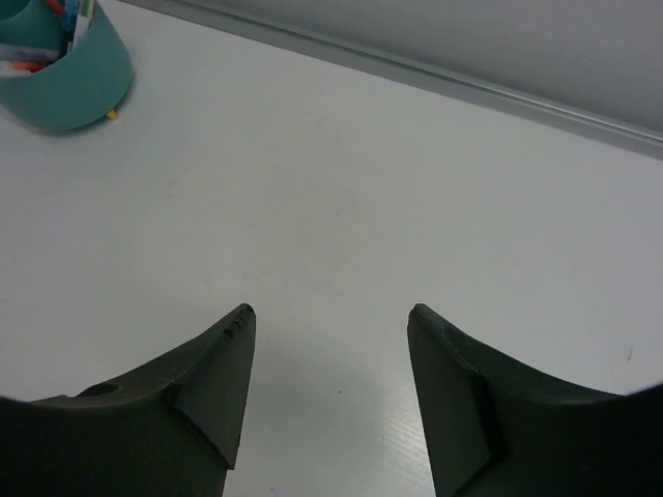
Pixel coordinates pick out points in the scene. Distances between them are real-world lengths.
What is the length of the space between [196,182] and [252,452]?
27.1cm

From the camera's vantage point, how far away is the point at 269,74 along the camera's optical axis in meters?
0.482

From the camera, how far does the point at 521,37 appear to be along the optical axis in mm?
434

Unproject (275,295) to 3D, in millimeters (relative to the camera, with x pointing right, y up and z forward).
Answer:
(-58, -42, 384)

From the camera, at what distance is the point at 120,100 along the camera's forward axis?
478 millimetres

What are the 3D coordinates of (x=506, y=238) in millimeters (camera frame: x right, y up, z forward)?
(164, 12, 394)

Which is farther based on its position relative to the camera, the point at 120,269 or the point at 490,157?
the point at 490,157

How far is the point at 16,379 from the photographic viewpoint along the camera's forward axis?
367 millimetres

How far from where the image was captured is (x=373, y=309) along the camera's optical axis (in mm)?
375

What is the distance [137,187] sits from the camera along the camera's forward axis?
0.434 m

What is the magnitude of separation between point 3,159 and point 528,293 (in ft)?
1.893

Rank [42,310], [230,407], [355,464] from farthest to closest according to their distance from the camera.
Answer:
[42,310] → [355,464] → [230,407]

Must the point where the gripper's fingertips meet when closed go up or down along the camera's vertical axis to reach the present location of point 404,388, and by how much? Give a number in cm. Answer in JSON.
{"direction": "down", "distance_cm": 9.5}

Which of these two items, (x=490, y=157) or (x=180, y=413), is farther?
(x=490, y=157)

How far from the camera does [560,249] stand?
0.387m

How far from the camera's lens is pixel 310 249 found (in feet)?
1.310

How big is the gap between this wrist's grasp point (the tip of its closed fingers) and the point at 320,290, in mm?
236

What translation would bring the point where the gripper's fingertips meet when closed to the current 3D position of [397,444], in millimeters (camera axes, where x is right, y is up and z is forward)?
(52, -136, 185)

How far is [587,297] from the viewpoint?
36.9cm

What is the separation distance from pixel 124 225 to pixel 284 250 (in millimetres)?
171

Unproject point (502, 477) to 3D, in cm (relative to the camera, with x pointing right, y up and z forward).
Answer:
(2.8, -3.8, 6.8)

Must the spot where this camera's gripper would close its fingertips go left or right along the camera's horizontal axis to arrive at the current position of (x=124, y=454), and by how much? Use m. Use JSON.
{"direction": "left", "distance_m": 0.028}

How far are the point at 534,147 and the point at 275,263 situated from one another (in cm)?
29.8

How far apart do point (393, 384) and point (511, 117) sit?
0.315m

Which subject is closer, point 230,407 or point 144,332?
point 230,407

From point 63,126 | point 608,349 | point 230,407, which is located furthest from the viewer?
point 63,126

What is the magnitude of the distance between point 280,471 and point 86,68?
42.4 cm
